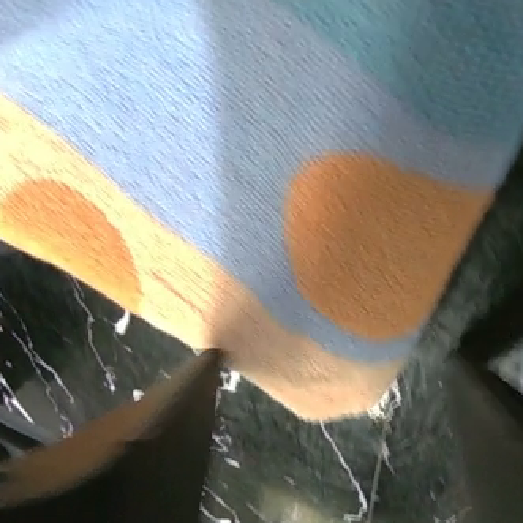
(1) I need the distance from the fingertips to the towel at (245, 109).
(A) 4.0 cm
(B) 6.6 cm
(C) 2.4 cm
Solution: B
